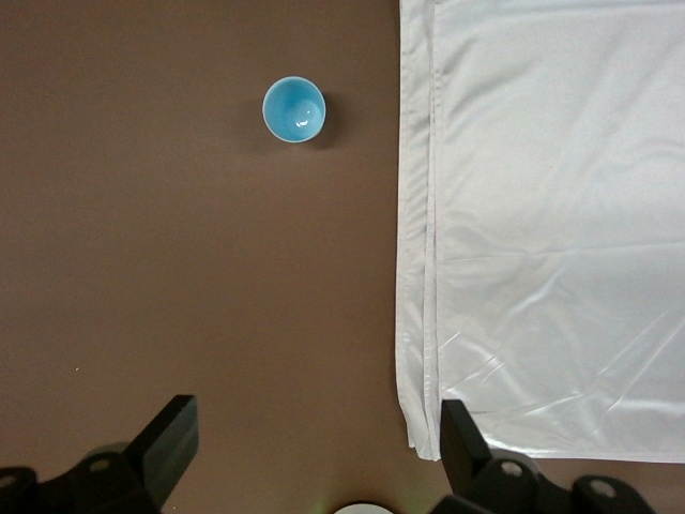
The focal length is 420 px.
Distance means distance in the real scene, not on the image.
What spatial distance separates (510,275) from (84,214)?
639mm

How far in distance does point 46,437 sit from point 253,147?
60.2 centimetres

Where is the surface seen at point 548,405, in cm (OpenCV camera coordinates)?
(31.5, 22.3, 63.9)

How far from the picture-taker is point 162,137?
0.590 m

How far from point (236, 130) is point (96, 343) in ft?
1.327

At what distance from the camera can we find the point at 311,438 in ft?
2.207

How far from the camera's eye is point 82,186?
1.996 feet

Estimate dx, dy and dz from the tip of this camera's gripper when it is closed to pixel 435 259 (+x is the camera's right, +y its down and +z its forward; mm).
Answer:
(141, -65, 442)

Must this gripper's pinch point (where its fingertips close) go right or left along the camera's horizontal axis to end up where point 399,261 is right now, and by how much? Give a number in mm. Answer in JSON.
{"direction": "right", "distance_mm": 89}

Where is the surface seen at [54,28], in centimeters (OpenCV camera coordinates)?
(-40.2, -32.1, 56.7)

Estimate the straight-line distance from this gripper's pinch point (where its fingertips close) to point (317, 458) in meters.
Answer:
0.580

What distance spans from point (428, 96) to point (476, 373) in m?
0.413

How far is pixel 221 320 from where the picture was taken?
2.100 ft

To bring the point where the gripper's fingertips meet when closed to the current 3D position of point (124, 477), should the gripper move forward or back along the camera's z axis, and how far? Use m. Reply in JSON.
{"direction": "back", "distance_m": 0.063}

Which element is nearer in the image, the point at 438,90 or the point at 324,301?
the point at 438,90

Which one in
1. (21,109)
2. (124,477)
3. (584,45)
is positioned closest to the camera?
(124,477)

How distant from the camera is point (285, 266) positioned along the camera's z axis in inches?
24.37

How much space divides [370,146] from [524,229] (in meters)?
0.250

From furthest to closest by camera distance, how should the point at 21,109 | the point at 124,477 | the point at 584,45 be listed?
the point at 21,109, the point at 584,45, the point at 124,477

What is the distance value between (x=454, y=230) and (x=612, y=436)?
0.414 m

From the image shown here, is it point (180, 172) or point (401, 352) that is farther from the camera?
point (401, 352)

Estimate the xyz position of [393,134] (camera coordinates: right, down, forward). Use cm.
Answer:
(6.6, -17.7, 57.7)

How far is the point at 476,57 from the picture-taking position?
1.809 feet

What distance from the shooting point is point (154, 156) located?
59.6 cm

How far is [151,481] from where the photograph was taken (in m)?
0.117

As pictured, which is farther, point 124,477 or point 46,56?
point 46,56

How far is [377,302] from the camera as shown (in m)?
0.624
